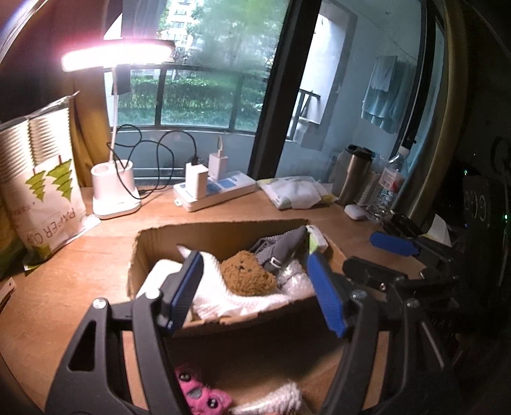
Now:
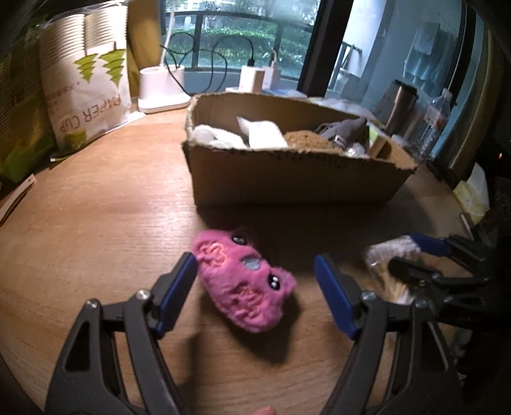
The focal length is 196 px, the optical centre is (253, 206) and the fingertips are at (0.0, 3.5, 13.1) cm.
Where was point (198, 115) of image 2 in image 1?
[141, 251]
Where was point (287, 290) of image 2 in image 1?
[224, 405]
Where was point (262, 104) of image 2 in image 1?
[199, 232]
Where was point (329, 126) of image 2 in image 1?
[267, 242]
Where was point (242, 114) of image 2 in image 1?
[182, 242]
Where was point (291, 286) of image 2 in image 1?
[227, 402]
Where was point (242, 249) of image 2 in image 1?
[187, 385]
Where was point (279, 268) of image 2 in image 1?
[217, 390]
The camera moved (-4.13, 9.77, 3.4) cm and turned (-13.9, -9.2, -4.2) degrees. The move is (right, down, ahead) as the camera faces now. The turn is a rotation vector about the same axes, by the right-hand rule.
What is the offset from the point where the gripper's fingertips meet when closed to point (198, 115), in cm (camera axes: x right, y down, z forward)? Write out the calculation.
Match in image 1: (141, 251)
Lens distortion: too large to triangulate
Estimated depth ~ 20.3 cm
Right of the camera ~ -6.4 cm
Down from the camera ~ -10.5 cm
From the fingertips = (right, down, depth) - fingertips = (-6.4, -10.5, 20.3) - (0.0, 3.5, 13.1) = (-6.4, -14.0, 7.2) cm
Is that point where the fingertips would close? no
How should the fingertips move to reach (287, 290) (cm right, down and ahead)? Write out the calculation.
Match in image 1: (224, 405)
Lens distortion: too large to triangulate
Estimated depth ~ 11.9 cm
Right of the camera ~ 2.2 cm
Down from the camera ~ 5.5 cm
From the fingertips = (right, down, depth) - fingertips = (2.2, 5.5, 11.9) - (0.0, 3.5, 13.1) = (2.2, 2.0, -1.2) cm
Is that point where the fingertips would close? maybe
